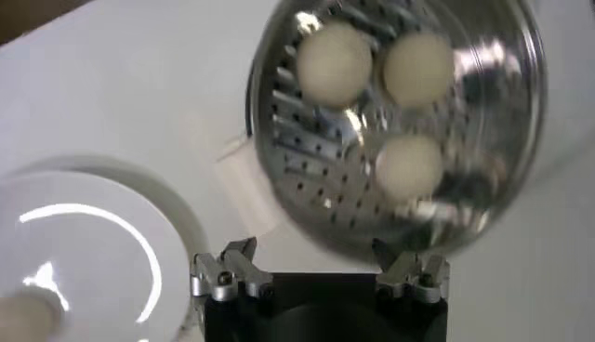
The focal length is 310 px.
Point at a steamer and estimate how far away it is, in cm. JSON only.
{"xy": [307, 139], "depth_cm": 32.9}
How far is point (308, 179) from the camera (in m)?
0.337
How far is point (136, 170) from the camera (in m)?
0.429
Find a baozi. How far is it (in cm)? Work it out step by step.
Location: (408, 166)
Edge pixels: (376, 177), (442, 157)
Span in pixels = sqrt((442 - 376)^2 + (177 - 157)^2) = 69 px
Real span ≈ 7.3 cm
Depth = focal length * real span / span in pixels = 310 * 7.3 / 69 = 32.8 cm
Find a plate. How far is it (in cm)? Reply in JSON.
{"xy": [92, 269], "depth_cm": 43.2}
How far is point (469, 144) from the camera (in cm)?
37.3
